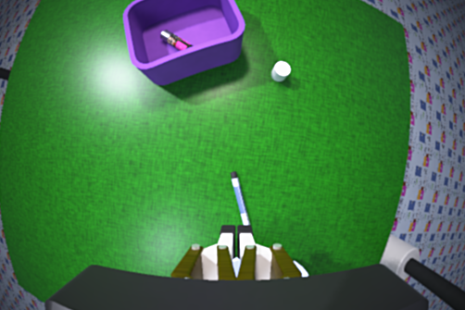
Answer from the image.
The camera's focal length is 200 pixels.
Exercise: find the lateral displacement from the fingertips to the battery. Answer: The TCP must translate sideways to align with the battery, by 9.6 centimeters left.
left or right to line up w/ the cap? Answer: Measured against the claw, the cap lies right.
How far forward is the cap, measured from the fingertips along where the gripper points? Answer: The cap lies ahead of the gripper tips, along the gripper axis, by 13.5 centimeters.
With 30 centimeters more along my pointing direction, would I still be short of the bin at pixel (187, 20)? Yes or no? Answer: no
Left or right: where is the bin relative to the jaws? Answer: For alignment with the bin, the direction of travel is left.
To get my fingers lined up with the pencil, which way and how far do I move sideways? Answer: Lining my fingers up with the pencil takes a sideways move of 0.6 centimeters right.
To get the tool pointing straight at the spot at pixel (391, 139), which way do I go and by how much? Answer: The in-plane displacement between the gripper axis and the spot at pixel (391, 139) amounts to 30.2 centimeters right and 10.2 centimeters up.
